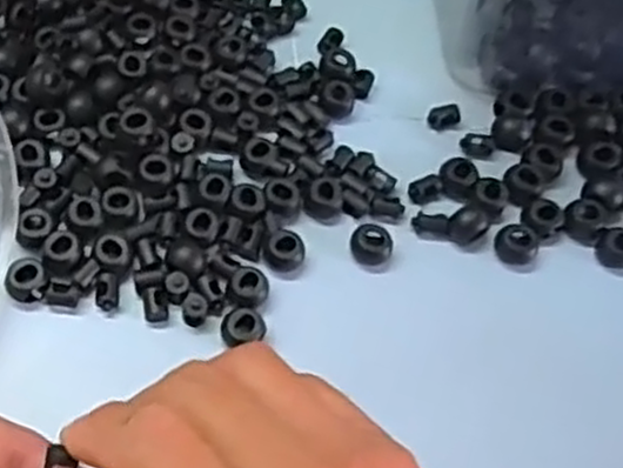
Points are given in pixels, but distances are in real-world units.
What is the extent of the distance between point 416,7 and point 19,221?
0.232 m

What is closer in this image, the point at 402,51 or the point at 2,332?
the point at 2,332

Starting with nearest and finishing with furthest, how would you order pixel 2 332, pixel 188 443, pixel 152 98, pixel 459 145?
pixel 188 443 < pixel 2 332 < pixel 152 98 < pixel 459 145

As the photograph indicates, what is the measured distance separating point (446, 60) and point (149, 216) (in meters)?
0.171

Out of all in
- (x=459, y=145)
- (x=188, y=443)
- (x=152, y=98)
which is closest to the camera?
(x=188, y=443)

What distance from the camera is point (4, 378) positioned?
1.156 ft

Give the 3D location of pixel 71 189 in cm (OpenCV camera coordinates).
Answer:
(-10.3, -1.9, 37.6)

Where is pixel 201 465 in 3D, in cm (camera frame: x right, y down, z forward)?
(-2.7, 5.7, 22.4)

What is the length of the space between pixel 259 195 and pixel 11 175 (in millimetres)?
107

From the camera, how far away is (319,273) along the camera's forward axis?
0.390m

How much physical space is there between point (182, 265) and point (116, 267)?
0.027 m

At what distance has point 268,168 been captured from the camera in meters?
0.402

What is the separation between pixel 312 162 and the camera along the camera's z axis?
0.407 m

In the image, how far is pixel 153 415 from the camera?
0.758 ft

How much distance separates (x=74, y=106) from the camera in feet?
1.279

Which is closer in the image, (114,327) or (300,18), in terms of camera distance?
(114,327)

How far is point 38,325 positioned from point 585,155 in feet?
0.840

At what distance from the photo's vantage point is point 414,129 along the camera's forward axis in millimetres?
431

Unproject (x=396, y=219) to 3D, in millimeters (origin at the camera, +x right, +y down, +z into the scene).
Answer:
(37, -7, 405)

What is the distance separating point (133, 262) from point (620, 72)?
0.247 m

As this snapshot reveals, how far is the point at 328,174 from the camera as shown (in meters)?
0.403

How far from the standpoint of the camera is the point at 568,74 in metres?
0.446

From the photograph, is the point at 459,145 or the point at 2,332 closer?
the point at 2,332
